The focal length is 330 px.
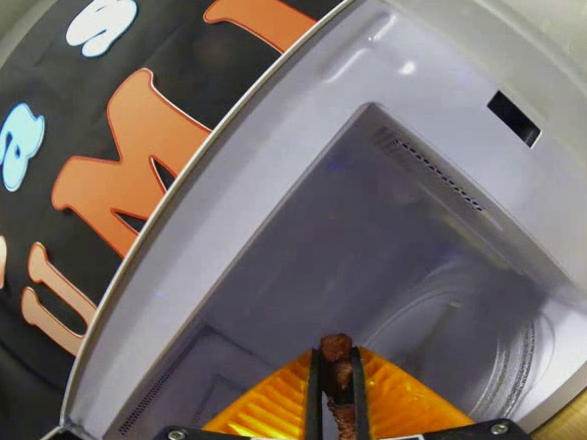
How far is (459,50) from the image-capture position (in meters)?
0.076

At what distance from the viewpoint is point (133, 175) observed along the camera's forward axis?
0.535 m

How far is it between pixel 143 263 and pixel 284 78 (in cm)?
7.6

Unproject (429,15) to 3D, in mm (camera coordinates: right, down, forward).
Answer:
(39, -70, 71)

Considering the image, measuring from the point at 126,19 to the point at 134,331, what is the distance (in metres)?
0.774

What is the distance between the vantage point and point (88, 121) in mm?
537

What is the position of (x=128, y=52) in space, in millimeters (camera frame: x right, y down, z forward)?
(-362, -389, 521)

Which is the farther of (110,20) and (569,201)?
(110,20)

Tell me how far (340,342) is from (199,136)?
19.09 inches

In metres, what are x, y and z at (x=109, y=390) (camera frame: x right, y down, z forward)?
(-0.082, 0.083, 0.102)

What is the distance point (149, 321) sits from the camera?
0.313 ft

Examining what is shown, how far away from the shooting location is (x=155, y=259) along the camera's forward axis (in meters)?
0.092

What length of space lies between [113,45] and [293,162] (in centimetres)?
72.7

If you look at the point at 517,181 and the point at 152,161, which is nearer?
the point at 517,181

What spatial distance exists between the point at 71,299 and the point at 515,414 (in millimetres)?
762

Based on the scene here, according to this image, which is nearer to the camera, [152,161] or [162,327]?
[162,327]

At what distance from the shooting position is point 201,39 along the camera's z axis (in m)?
0.509

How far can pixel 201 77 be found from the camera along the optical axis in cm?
51.4

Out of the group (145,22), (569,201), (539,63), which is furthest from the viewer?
(145,22)

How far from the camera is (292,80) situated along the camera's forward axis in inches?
3.25

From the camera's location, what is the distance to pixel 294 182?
86mm

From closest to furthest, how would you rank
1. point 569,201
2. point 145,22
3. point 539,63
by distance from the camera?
point 539,63 → point 569,201 → point 145,22

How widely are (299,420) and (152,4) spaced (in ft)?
2.690
